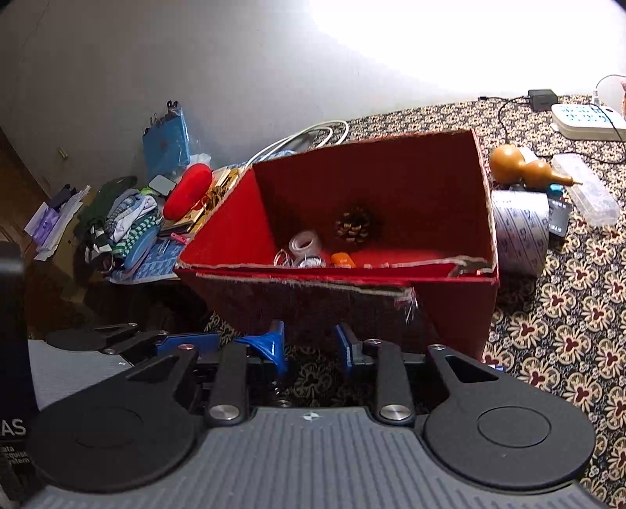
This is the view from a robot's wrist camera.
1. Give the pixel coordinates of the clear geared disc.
I'd need a view that shows the clear geared disc, and this one doesn't.
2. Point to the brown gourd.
(x=524, y=165)
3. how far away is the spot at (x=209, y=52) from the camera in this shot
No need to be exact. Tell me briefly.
The depth is 60 centimeters.
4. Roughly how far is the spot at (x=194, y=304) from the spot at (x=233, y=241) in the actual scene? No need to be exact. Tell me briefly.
They're about 91 centimeters apart.
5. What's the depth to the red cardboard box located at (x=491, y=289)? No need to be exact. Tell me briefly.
Close to 13 centimeters.
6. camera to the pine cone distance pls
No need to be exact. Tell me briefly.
Close to 34 centimeters.
